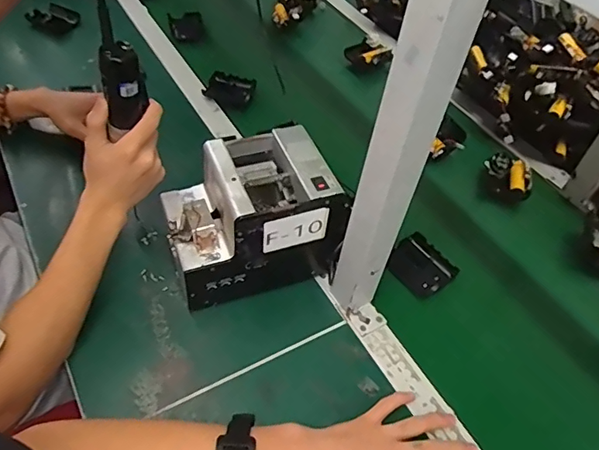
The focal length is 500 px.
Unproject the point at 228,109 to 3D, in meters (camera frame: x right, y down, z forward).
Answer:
(-0.121, -0.195, 0.851)

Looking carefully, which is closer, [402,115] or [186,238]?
[402,115]

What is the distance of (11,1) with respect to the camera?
462mm

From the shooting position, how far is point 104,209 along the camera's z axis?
0.558 meters

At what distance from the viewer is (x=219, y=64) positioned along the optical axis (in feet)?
3.426

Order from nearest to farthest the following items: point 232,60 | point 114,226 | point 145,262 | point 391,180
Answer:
point 391,180
point 114,226
point 145,262
point 232,60

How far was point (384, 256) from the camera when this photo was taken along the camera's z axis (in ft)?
1.787

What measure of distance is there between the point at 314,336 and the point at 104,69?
36.7 centimetres

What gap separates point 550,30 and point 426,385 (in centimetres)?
66.4

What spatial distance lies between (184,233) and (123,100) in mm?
155

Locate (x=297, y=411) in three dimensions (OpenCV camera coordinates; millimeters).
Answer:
(-3, 192, 515)

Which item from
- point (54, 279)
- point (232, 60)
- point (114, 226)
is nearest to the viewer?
point (54, 279)

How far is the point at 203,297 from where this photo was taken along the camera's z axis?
57.0 cm

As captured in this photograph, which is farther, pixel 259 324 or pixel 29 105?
pixel 29 105

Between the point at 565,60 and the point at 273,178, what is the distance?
553mm

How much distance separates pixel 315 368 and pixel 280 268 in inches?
4.98

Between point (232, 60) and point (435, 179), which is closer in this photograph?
point (435, 179)

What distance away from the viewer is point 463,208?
0.792 m

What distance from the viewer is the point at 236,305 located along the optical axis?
60.0 cm

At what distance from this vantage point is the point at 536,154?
0.837m

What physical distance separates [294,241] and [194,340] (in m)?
0.159

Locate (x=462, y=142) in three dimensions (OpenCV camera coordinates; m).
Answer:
(0.261, -0.133, 0.810)

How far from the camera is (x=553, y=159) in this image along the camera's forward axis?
2.717 feet
